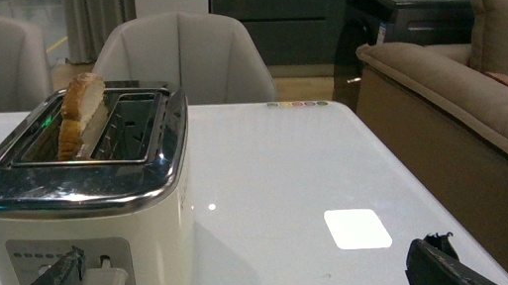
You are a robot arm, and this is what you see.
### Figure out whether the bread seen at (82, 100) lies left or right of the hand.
Left.

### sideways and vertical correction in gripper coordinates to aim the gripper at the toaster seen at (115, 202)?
60 millimetres left, 76 millimetres down.

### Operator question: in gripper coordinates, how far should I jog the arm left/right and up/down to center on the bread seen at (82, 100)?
105 millimetres left, 48 millimetres down.

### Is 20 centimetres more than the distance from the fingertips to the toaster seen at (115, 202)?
Yes.

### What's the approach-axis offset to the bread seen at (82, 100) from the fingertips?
Approximately 236 millimetres.

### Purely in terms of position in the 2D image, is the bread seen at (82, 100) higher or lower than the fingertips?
Higher.

